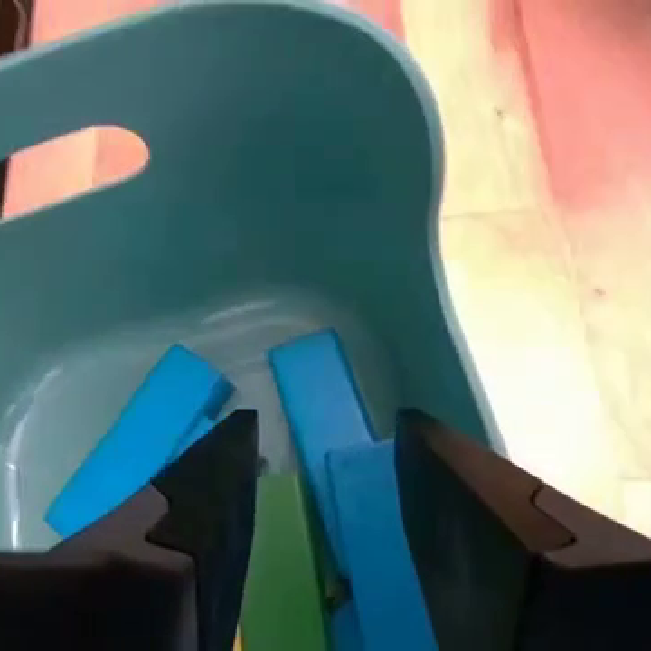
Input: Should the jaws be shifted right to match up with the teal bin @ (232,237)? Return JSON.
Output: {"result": false}
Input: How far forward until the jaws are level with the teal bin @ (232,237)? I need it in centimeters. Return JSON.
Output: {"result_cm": 8.3}
